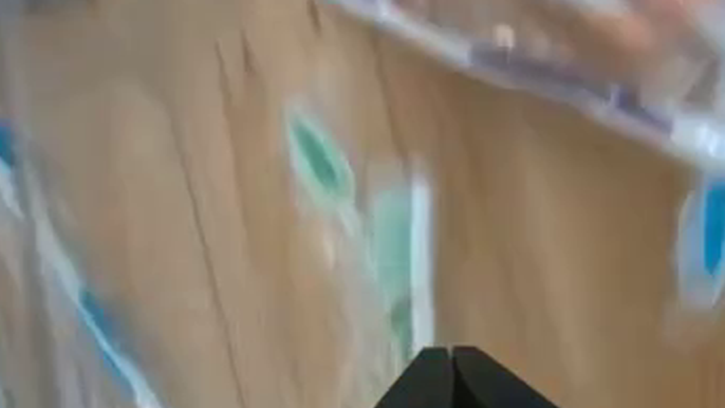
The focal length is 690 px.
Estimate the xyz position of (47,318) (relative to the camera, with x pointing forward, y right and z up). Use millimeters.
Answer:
(231, -105, -38)

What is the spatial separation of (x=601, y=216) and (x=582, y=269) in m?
0.015

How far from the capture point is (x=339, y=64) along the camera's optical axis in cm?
21.9

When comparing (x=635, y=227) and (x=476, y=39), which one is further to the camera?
(x=476, y=39)

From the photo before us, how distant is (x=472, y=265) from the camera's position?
0.186 metres

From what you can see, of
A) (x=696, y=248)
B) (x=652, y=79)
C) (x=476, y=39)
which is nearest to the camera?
(x=696, y=248)

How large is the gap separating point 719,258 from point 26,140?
0.764 ft

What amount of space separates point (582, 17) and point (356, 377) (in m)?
0.117

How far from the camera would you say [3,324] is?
23.7 cm

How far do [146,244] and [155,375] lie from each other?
4.3cm

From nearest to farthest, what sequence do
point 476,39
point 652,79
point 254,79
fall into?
point 652,79 < point 476,39 < point 254,79

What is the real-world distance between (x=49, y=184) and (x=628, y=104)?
194 mm

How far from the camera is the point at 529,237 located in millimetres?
183

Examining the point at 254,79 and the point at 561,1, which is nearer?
the point at 561,1

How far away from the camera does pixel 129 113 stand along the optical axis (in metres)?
0.244

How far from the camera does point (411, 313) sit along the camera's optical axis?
7.38 inches

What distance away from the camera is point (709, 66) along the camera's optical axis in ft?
0.565

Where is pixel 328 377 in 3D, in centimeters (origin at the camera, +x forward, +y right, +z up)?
(19.2, -0.9, -4.9)

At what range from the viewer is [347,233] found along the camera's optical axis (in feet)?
0.661

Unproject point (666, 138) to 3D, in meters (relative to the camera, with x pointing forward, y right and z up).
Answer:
(0.165, 0.074, 0.016)

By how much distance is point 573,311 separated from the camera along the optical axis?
17.4 cm

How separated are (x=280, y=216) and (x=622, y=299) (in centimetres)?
10.2
